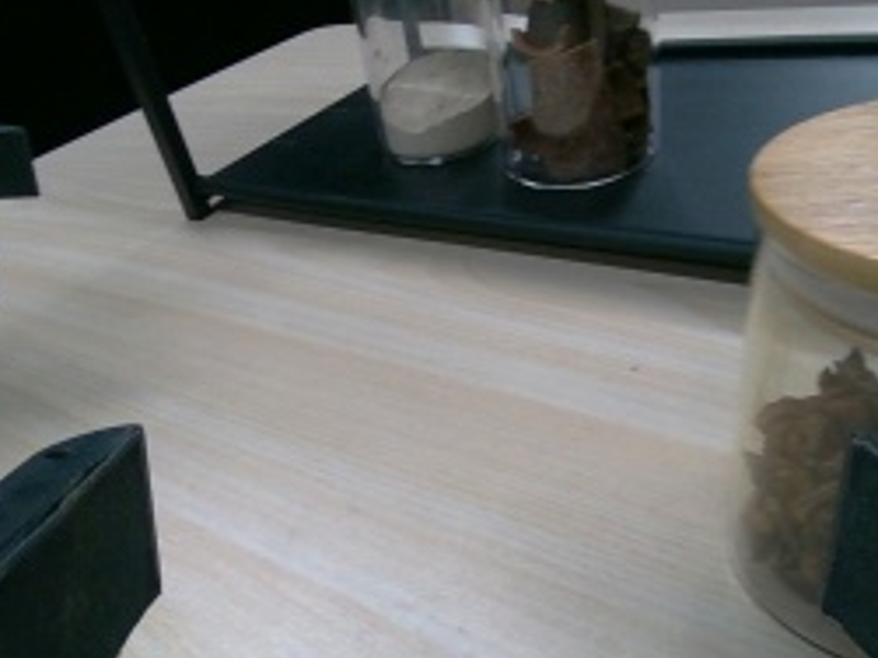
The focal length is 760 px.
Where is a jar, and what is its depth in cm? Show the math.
Pixel: (571, 40)
Endpoints: (501, 87), (648, 87)
Size in the image = 648 - 501 = 147 px
Real size ≈ 5.5 cm
Depth = focal length × real size / size in the image = 760 × 5.5 / 147 = 28.4 cm
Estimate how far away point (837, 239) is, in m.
0.10
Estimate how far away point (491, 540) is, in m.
0.18
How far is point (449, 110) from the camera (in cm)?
32.8
